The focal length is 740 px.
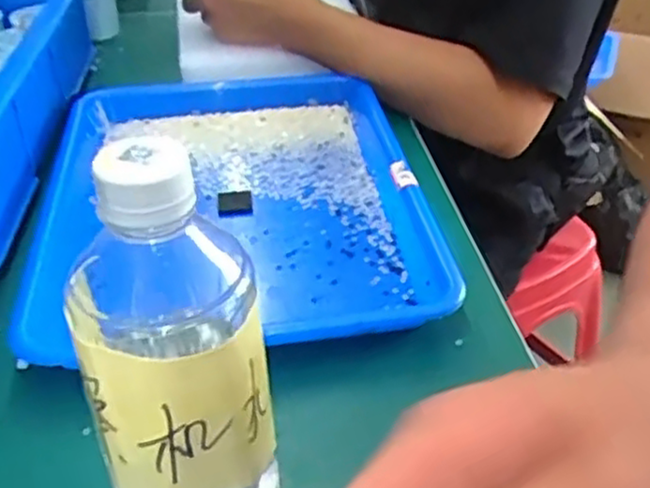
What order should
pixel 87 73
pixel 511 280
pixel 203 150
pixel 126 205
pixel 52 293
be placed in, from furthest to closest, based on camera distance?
pixel 511 280, pixel 87 73, pixel 203 150, pixel 52 293, pixel 126 205

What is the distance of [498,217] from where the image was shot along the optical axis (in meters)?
0.801

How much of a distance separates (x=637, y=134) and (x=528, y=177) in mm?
1347

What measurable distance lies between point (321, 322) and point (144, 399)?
16.8cm

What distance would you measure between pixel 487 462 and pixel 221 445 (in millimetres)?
133

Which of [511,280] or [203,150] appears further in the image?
[511,280]

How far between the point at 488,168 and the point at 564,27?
194 mm

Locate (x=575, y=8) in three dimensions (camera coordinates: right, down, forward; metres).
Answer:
(0.207, -0.194, 0.603)

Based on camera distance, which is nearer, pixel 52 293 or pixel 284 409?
pixel 284 409

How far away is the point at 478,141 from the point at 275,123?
0.602ft

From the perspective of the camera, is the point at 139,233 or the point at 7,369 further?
the point at 7,369

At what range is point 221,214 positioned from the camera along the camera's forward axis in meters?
0.528

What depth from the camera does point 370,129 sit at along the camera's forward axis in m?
0.634

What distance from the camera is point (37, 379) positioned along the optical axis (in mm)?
412

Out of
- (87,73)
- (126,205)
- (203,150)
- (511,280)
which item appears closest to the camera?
(126,205)

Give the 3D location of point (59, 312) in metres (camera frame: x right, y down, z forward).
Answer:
(-0.142, 0.037, 0.404)

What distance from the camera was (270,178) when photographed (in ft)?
1.867

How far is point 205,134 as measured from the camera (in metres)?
0.621

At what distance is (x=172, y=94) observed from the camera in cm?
63.4

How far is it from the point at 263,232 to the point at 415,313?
5.73 inches

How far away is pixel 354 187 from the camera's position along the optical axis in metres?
0.564

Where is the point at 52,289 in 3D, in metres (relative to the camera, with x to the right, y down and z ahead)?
(-0.155, 0.026, 0.431)

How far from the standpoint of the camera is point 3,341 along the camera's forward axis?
1.420 ft
